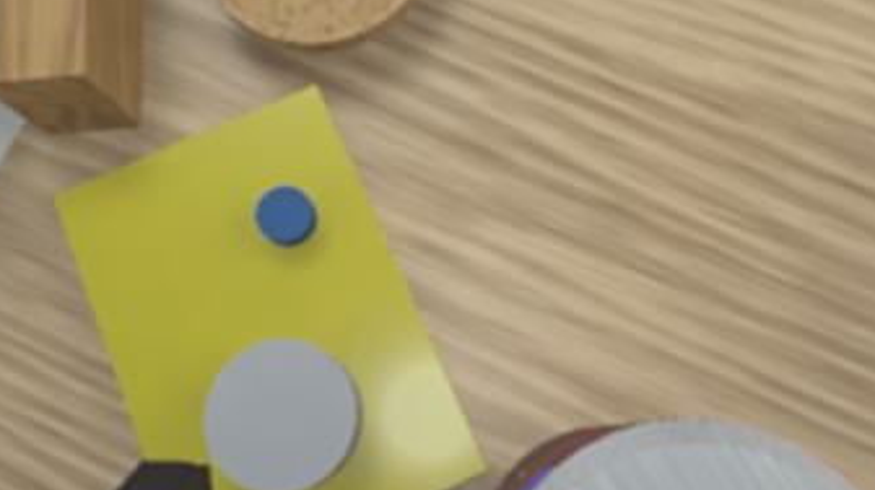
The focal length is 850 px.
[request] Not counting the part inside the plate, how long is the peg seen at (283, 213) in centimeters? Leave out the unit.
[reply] 0.8
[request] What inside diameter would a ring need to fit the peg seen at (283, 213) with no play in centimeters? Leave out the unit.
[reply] 1.7
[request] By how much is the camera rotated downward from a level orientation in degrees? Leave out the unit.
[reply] 77
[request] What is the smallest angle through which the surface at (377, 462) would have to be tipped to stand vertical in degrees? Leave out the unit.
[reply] 90
